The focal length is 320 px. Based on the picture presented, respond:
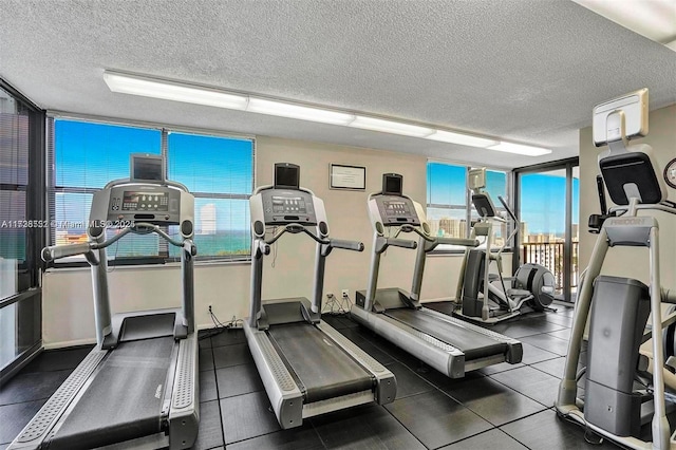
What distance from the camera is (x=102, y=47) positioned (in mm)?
2309

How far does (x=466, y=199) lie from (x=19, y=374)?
6.76 meters

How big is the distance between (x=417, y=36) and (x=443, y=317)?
125 inches

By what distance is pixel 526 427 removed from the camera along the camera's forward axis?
90.4 inches

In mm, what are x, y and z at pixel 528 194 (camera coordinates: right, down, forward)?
(4014, -634, 6801)

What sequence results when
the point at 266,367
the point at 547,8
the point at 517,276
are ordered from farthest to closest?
1. the point at 517,276
2. the point at 266,367
3. the point at 547,8

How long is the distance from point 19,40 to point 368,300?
401 centimetres

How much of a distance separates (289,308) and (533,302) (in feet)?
13.1

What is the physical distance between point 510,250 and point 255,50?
6.47 meters

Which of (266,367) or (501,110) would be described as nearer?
(266,367)

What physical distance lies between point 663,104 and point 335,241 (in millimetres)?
3735

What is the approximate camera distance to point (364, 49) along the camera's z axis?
2381 millimetres

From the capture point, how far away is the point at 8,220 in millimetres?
3082

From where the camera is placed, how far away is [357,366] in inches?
104

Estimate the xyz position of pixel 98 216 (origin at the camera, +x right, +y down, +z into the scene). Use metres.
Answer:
(-2.17, -0.08, 2.94)

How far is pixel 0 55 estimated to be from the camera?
94.8 inches

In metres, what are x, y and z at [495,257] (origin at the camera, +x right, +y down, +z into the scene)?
(2.45, 0.50, 5.01)

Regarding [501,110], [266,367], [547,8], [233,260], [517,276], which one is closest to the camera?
[547,8]

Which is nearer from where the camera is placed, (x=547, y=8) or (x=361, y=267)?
(x=547, y=8)

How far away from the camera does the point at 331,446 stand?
2096 mm

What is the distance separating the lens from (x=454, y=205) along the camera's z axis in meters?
6.32

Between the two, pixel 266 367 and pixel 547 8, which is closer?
pixel 547 8

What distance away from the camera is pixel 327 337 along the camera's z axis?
10.9 feet
